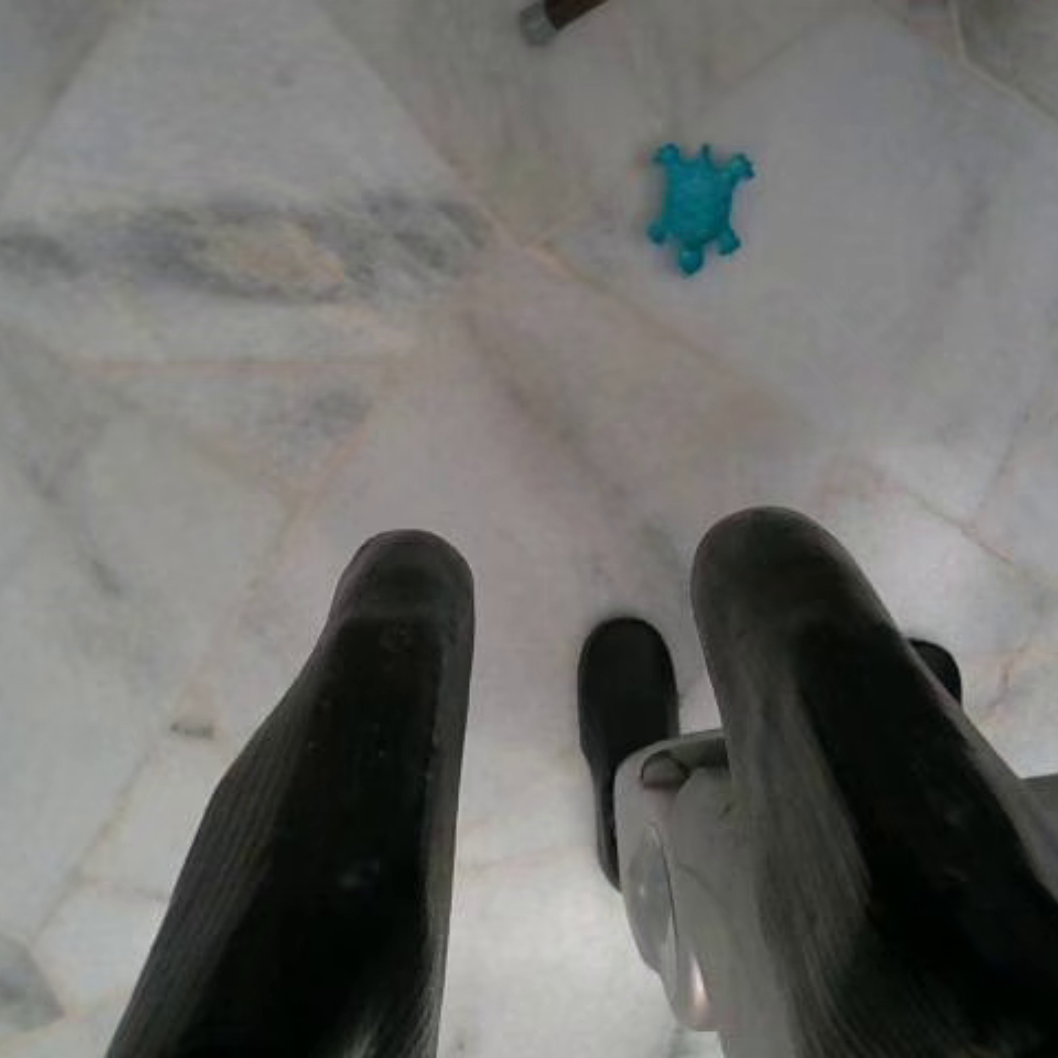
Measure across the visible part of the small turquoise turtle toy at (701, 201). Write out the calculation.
Real size ≈ 9.0 cm
Endpoints: (695, 273), (707, 145)
Size in the image = √((707 − 695)² + (273 − 145)²) = 129 px
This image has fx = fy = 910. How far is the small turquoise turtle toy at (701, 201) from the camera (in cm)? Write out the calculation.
Depth = focal length × real size / size in the image = 910 × 9.0 / 129 = 63.5 cm
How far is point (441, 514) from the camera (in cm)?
64.0
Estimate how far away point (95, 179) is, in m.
0.650
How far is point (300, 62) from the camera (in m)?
0.648
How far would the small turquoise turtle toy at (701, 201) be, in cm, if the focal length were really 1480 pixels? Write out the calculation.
Depth = focal length × real size / size in the image = 1480 × 9.0 / 129 = 103.3 cm
